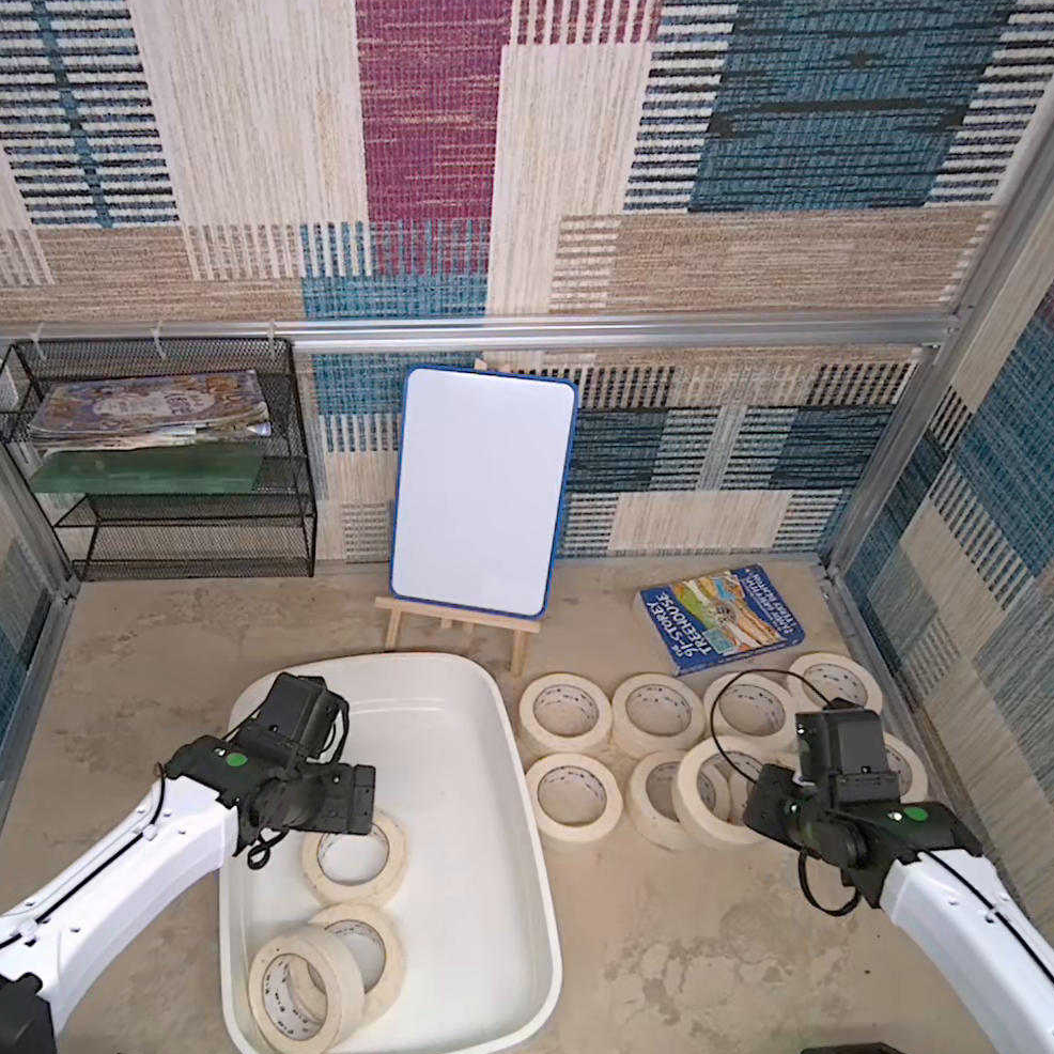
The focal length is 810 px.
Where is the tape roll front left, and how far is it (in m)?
(307, 1001), 0.804 m
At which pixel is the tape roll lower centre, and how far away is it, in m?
(384, 995), 0.812 m
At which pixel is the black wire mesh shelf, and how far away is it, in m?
(161, 458), 1.062 m
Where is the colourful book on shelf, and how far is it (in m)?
(192, 404), 0.876 m
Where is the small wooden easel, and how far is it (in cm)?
(521, 629), 106.7 cm
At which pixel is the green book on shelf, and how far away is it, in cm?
(92, 471), 100.8 cm
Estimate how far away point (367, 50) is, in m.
0.75
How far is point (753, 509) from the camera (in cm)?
121.8
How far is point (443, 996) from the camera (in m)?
0.83
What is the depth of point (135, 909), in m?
0.49
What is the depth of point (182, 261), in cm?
90.6
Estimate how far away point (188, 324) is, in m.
0.96
